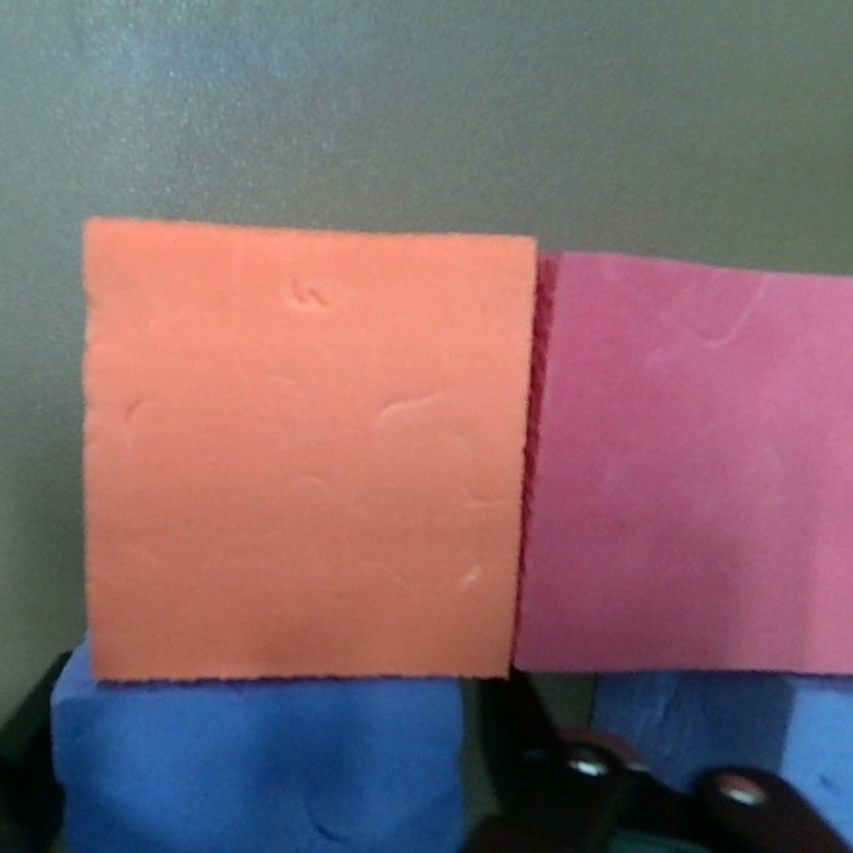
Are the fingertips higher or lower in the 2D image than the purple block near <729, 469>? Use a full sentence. In the 2D image, the fingertips appear lower than the purple block near <729, 469>.
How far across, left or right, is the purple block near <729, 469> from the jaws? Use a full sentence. To line the gripper up with the purple block near <729, 469>, it needs to move 62 millimetres right.
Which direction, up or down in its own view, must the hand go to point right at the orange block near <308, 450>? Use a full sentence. Pointing the TCP at the orange block near <308, 450> means moving it in the image up.
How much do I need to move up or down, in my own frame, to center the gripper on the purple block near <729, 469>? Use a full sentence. In the gripper's frame, the purple block near <729, 469> sits relative to its pointing line, up or down, at 57 millimetres up.
